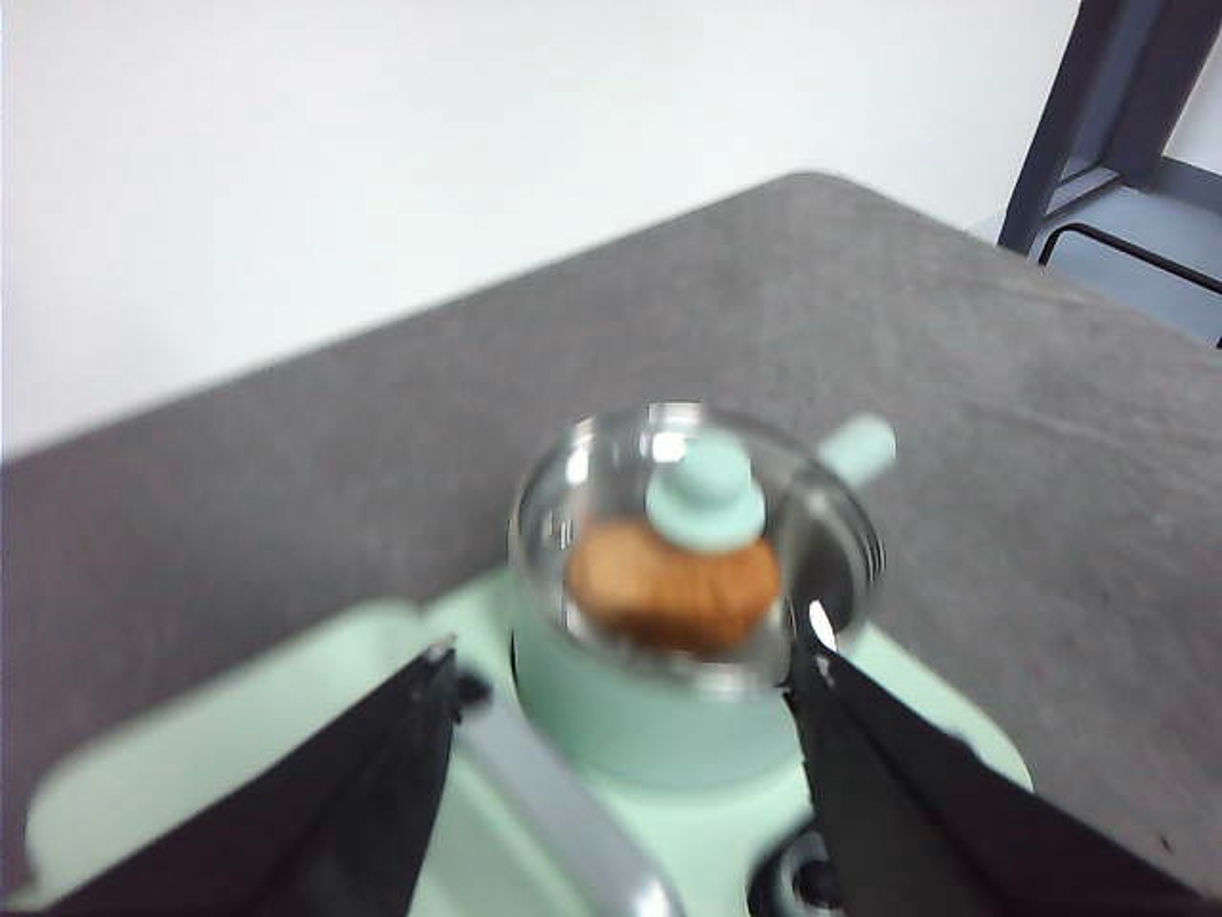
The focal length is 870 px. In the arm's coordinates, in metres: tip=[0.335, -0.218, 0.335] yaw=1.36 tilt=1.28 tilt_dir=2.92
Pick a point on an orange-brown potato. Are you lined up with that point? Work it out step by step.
Orange-brown potato: pixel (673, 587)
Where the gripper would land, going straight down: below the picture
Gap right in the picture ≈ 0.026 m
Gap up in the picture ≈ 0.172 m
Picture right, in the arm's axes = (cos(yaw), sin(yaw)) = (cos(1.36), sin(1.36)) = (0.209, 0.978)
Picture up, in the arm's axes = (-sin(yaw), cos(yaw)) = (-0.978, 0.209)
Move = gap right × picture right + gap up × picture up = 0.026 × (0.209, 0.978) + 0.172 × (-0.978, 0.209) = (-0.163, 0.061) m
Target = tip + move = (0.335, -0.218) + (-0.163, 0.061) = (0.172, -0.157) m
Distance to move = √((-0.163)² + 0.061²) = 0.174 m
Lined up (within 0.02 m)? 0.174 ≥ 0.02, so no
